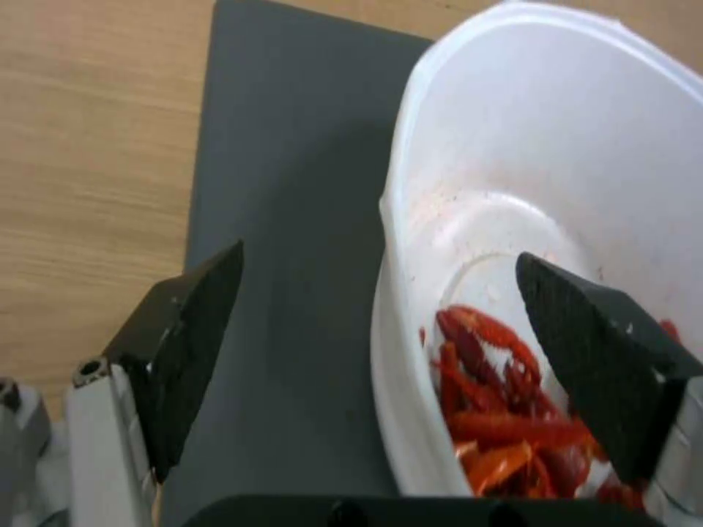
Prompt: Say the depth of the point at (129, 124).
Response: In this image, the depth of the point at (129, 124) is roughly 20.7cm.

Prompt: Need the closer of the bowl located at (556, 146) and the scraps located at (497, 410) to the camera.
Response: Between the bowl located at (556, 146) and the scraps located at (497, 410), the one that comes first in depth is the scraps.

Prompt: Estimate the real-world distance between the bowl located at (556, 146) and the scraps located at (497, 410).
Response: Measured in 3D, the distance from the bowl located at (556, 146) to the scraps located at (497, 410) is 12.4cm.

